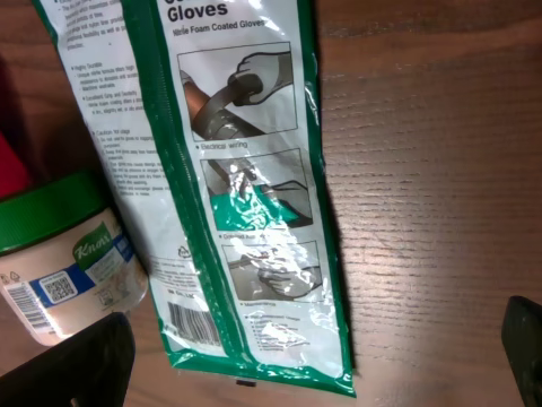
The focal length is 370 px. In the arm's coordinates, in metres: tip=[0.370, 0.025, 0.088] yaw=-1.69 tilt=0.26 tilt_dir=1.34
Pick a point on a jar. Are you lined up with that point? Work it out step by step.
Jar: pixel (46, 237)
Where the gripper would land: (360, 196)
Offset right in the picture: about -0.149 m
Offset up in the picture: about -0.019 m
Picture right, in the arm's axes = (cos(yaw), sin(yaw)) = (cos(-1.69), sin(-1.69)) = (-0.119, -0.993)
Picture up, in the arm's axes = (-sin(yaw), cos(yaw)) = (0.993, -0.119)
Move = offset right * picture right + offset up * picture up = -0.149 * (-0.119, -0.993) + (-0.019) * (0.993, -0.119) = (-0.001, 0.150) m
Goal = tip + move = (0.370, 0.025) + (-0.001, 0.150) = (0.369, 0.175) m
Length of the move = sqrt((-0.001)^2 + 0.150^2) = 0.150 m
Lined up (within 0.02 m)? 0.150 >= 0.02, so no
